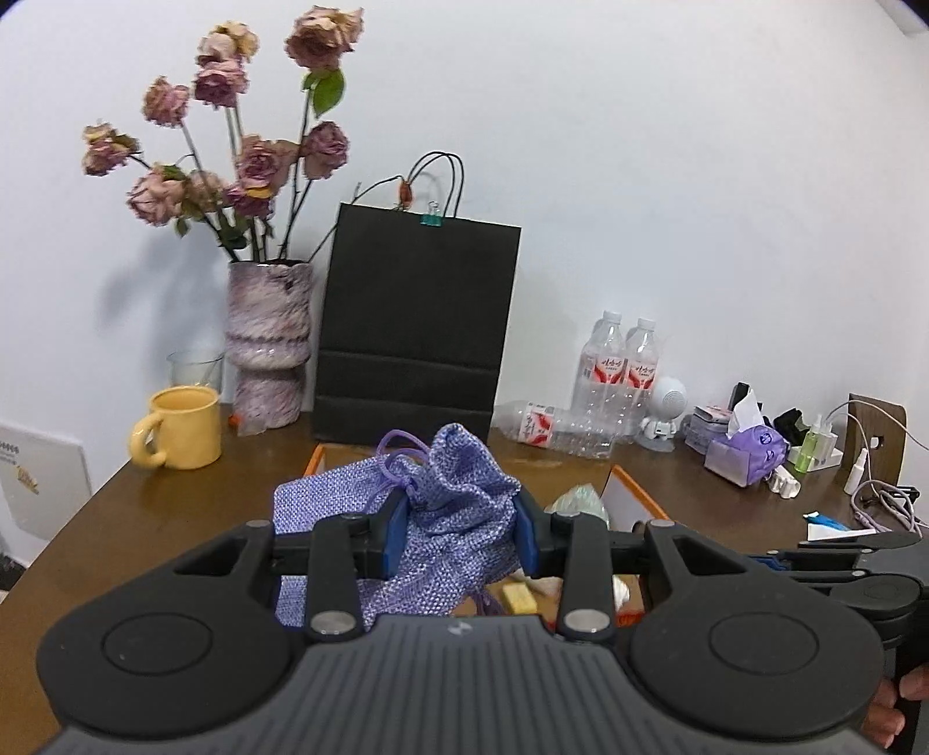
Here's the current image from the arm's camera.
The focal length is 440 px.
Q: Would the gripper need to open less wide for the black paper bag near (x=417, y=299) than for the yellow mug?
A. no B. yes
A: A
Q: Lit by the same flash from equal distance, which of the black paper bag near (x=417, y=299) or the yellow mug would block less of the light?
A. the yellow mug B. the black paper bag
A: A
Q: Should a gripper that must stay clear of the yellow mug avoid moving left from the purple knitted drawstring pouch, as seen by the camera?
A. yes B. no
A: A
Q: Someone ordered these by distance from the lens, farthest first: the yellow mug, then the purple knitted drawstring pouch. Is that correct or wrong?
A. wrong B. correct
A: B
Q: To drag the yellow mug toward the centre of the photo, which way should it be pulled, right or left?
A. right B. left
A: A
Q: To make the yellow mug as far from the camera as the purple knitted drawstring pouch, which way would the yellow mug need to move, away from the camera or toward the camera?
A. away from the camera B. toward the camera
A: B
